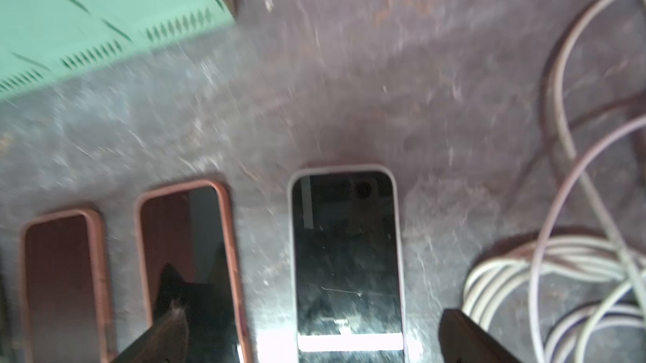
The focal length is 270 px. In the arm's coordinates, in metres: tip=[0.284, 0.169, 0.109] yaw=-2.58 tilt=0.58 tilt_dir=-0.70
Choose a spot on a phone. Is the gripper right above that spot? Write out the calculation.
Phone: at (344, 225)
Going straight down, the gripper lands at: (337, 264)
Offset right in the image: about 0.005 m
Offset up in the image: about 0.025 m
Image right, in the arm's axes = (cos(yaw), sin(yaw)) = (cos(-2.58), sin(-2.58)) = (-0.846, -0.533)
Image up, in the arm's axes = (-sin(yaw), cos(yaw)) = (0.533, -0.846)
Move = offset right * image right + offset up * image up = 0.005 * (-0.846, -0.533) + 0.025 * (0.533, -0.846) = (0.009, -0.024) m
New position = tip + move = (0.284, 0.169) + (0.009, -0.024) = (0.293, 0.145) m
Length of the move = sqrt(0.009^2 + (-0.024)^2) = 0.026 m
Lined up (within 0.02 m)? 0.026 >= 0.02, so no
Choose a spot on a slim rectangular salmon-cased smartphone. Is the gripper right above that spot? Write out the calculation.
Slim rectangular salmon-cased smartphone: at (65, 297)
Going straight down, the gripper lands at: (337, 264)
Offset right in the image: about -0.225 m
Offset up in the image: about -0.035 m
Image right, in the arm's axes = (cos(yaw), sin(yaw)) = (cos(-2.58), sin(-2.58)) = (-0.846, -0.533)
Image up, in the arm's axes = (-sin(yaw), cos(yaw)) = (0.533, -0.846)
Move = offset right * image right + offset up * image up = -0.225 * (-0.846, -0.533) + (-0.035) * (0.533, -0.846) = (0.172, 0.150) m
New position = tip + move = (0.284, 0.169) + (0.172, 0.150) = (0.456, 0.319) m
Length of the move = sqrt(0.172^2 + 0.150^2) = 0.228 m
Lined up (within 0.02 m)? 0.228 >= 0.02, so no
